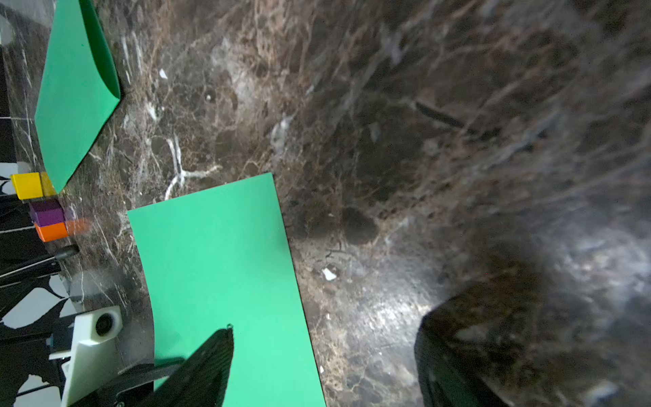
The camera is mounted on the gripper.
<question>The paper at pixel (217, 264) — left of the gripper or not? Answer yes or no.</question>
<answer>yes</answer>
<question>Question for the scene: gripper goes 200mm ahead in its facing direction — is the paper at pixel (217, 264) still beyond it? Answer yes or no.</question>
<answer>no</answer>
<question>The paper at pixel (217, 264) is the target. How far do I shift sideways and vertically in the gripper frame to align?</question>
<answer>left: 77mm, down: 21mm</answer>
